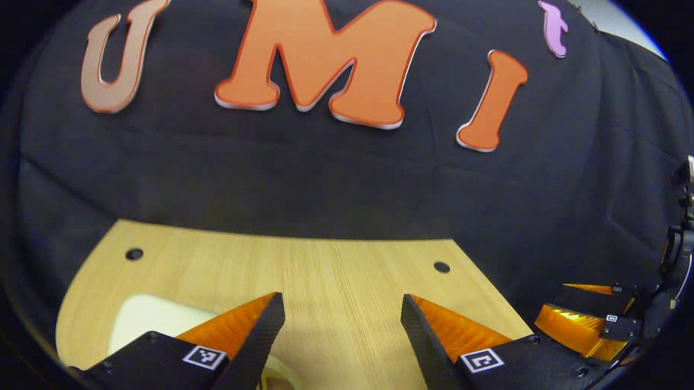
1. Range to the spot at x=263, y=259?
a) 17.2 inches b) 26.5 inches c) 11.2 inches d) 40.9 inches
a
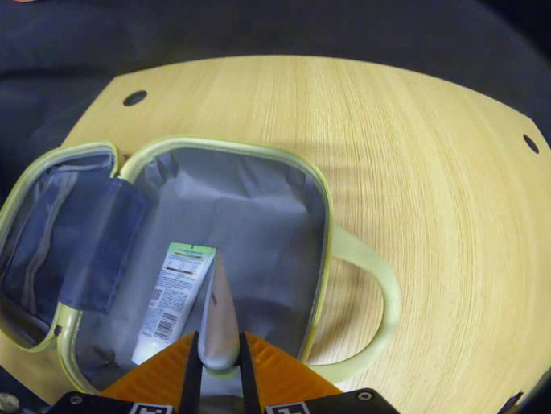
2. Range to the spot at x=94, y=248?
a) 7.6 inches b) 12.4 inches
a
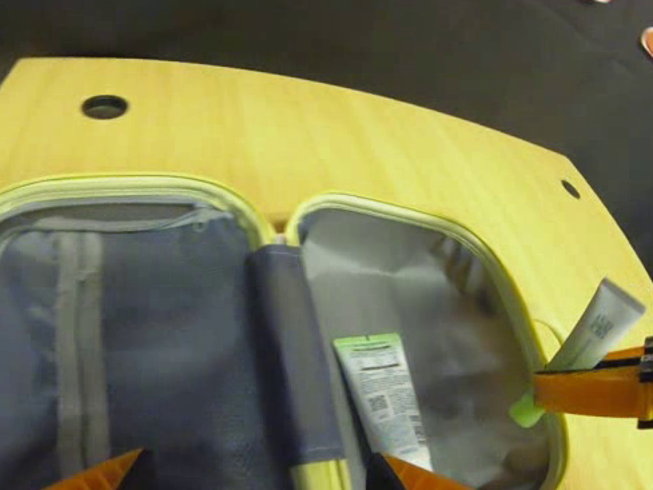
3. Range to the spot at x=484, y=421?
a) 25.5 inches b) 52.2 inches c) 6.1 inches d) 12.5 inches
d
